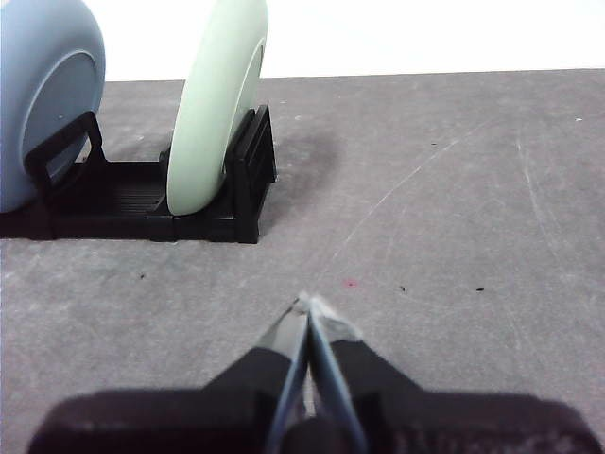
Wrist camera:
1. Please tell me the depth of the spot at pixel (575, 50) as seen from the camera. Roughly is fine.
68 cm
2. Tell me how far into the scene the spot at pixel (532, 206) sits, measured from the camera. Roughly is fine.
38 cm
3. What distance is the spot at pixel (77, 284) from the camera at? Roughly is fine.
33 cm
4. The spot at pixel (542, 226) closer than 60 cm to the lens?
yes
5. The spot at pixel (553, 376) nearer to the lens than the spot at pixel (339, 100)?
yes
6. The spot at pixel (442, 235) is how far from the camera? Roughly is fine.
35 cm
